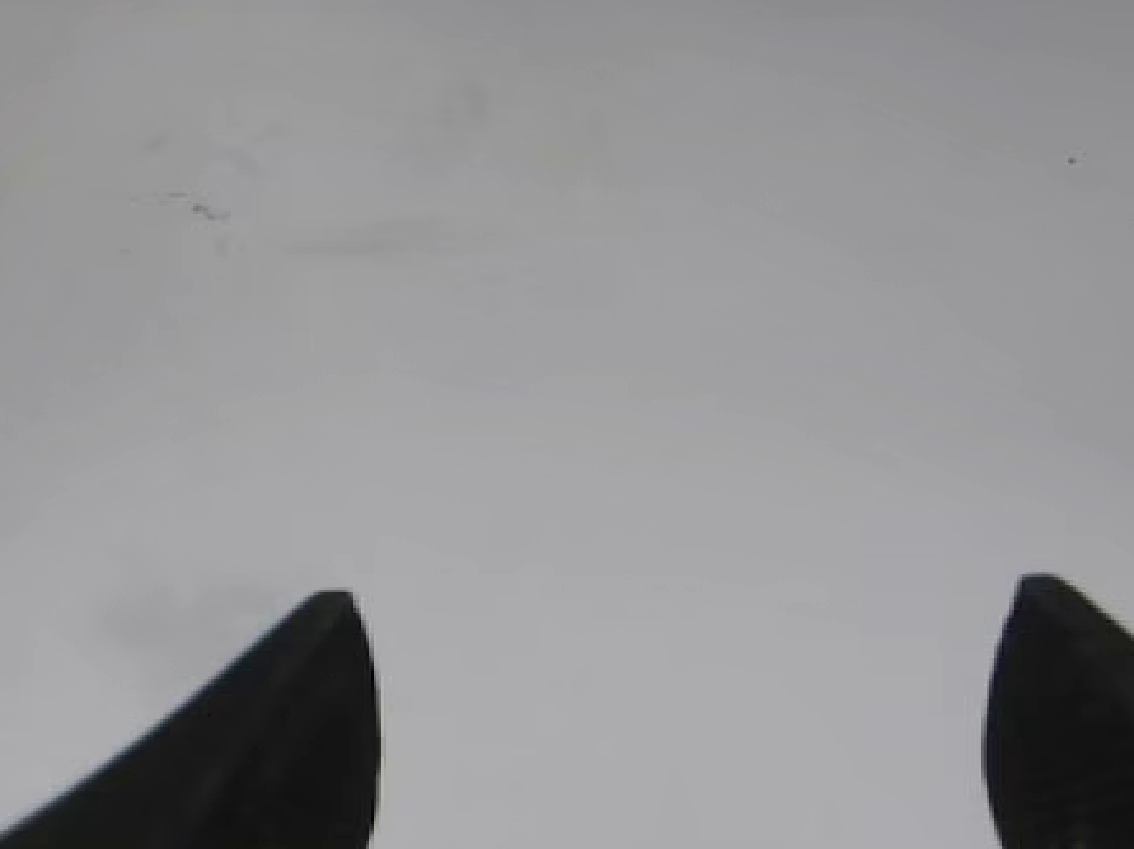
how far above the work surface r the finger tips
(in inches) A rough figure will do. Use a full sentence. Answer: To bring its tips level with the work surface, the hand must descend 8 in.
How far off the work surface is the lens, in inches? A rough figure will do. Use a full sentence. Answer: The lens's height over the work surface is 12 in.
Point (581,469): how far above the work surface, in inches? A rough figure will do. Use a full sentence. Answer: Relative to the work surface, the height of point (581,469) is 0 in.
